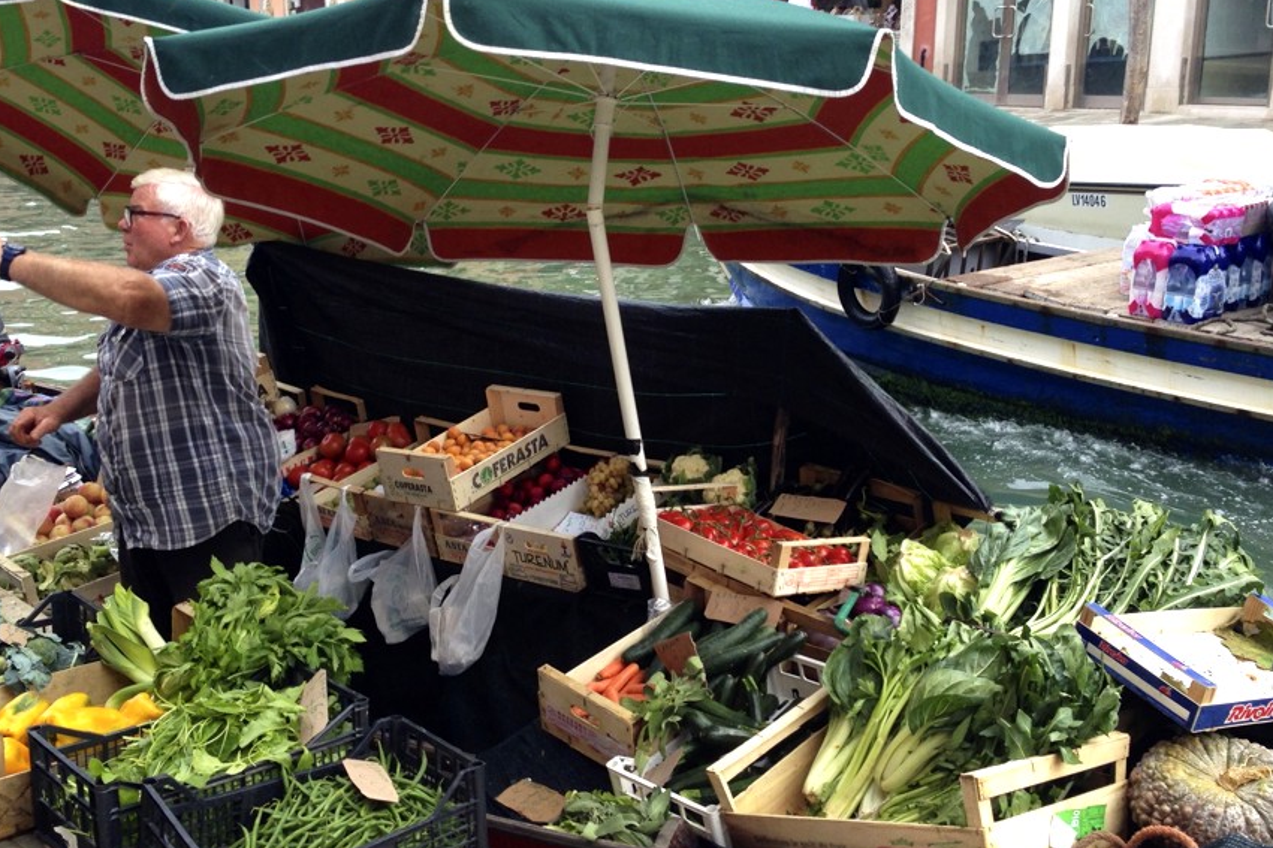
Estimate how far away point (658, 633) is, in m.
4.180
